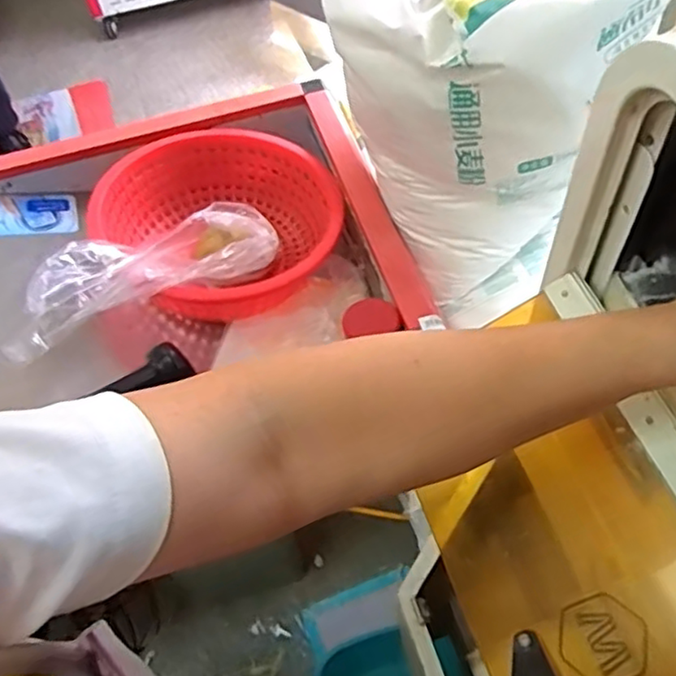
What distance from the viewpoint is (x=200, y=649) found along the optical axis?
131.3 cm

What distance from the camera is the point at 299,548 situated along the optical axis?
1385mm

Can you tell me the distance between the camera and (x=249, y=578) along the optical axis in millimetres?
1372

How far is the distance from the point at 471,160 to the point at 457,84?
108 mm

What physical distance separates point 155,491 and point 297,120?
0.875 m

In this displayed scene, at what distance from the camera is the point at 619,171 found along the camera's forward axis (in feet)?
1.163

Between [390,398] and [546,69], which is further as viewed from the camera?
[546,69]

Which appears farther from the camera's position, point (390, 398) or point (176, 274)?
point (176, 274)

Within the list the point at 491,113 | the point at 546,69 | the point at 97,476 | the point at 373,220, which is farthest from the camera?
the point at 373,220

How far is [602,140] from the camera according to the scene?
1.126 ft

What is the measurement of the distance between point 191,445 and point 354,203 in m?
0.653

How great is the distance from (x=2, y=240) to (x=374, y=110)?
574mm

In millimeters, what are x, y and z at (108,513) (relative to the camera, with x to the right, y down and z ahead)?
(-81, 62, 229)

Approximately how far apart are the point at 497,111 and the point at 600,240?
0.270m

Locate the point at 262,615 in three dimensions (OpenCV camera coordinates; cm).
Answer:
(-15.5, 57.3, 134.0)

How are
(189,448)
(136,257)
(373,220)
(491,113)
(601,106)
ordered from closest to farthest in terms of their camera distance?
(189,448) → (601,106) → (491,113) → (136,257) → (373,220)

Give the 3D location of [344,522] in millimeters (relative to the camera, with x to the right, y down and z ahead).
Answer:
(15, 397, 1392)

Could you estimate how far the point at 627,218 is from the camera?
0.372 meters

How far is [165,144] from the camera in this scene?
972 mm

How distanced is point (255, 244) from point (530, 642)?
59.8 cm

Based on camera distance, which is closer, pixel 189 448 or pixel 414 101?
pixel 189 448

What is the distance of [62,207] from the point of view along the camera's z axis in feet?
3.209

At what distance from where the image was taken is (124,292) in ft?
2.478
